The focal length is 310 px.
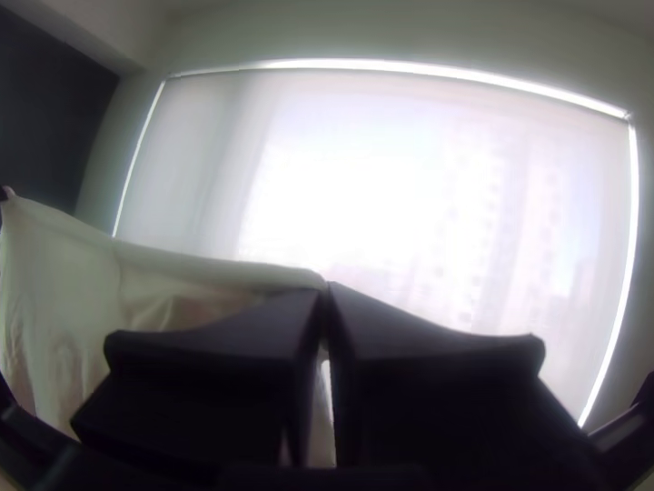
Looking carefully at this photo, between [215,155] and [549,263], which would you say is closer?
[549,263]

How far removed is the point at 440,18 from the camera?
77.2 cm

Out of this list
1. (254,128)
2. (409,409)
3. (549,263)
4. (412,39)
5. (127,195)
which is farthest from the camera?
(127,195)

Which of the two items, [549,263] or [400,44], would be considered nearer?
[549,263]

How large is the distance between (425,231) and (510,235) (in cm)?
22.8

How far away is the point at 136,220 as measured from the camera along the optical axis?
1.14 m

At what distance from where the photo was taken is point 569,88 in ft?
2.03

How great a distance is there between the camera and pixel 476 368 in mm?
39

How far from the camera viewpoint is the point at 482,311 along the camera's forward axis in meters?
0.71

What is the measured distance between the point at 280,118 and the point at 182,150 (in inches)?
17.29

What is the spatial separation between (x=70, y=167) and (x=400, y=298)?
1850 millimetres

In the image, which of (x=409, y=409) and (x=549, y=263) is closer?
(x=409, y=409)

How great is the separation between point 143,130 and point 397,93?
3.715ft

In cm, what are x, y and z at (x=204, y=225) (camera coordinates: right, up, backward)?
(-41.3, 6.2, -99.9)

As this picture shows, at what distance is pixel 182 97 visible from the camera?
1.12 m

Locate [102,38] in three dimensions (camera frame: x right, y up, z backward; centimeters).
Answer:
(-119.0, 102.7, -103.1)

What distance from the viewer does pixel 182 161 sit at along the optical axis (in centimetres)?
107.0

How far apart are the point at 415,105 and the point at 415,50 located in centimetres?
20.0

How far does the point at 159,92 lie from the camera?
47.18 inches

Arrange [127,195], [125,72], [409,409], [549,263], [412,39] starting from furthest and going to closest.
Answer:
[125,72] > [127,195] > [412,39] > [549,263] > [409,409]

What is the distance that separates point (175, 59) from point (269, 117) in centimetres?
77.3

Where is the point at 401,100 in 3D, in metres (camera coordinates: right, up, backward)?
(0.218, 0.413, -0.812)

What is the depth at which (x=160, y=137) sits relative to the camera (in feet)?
3.74
